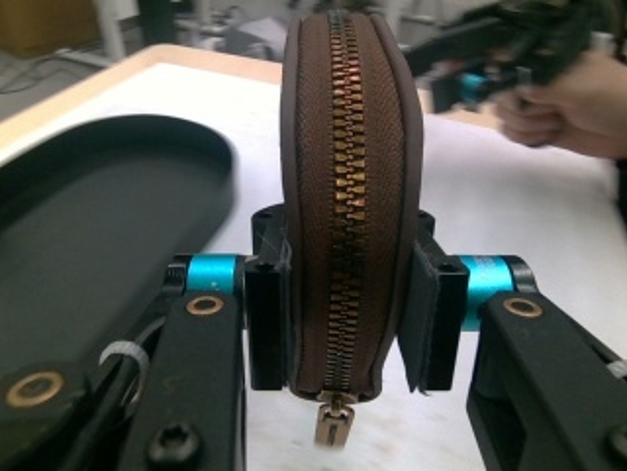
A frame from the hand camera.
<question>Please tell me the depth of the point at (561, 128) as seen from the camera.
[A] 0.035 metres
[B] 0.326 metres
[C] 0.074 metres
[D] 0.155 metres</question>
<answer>[B]</answer>
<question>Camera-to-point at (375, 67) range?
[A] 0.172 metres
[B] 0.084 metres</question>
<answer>[B]</answer>
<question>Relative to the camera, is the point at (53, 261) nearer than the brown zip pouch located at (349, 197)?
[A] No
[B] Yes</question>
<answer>[A]</answer>
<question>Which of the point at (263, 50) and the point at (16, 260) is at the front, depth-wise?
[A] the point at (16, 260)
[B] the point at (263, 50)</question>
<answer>[A]</answer>
